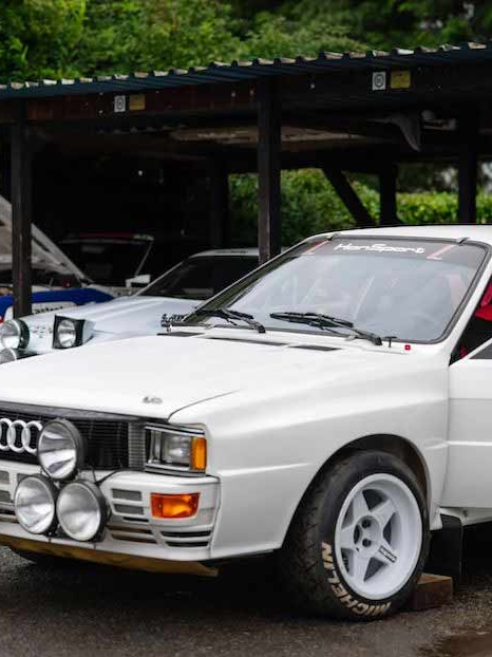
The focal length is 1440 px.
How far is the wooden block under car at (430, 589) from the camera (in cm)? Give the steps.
Edges: (411, 595), (453, 595)
True span ~ 17.0 cm
Span in pixels = 453 - 411 = 42 px
Distance from the camera = focal length * true span / span in pixels = 1440 * 17.0 / 42 = 582.9 cm
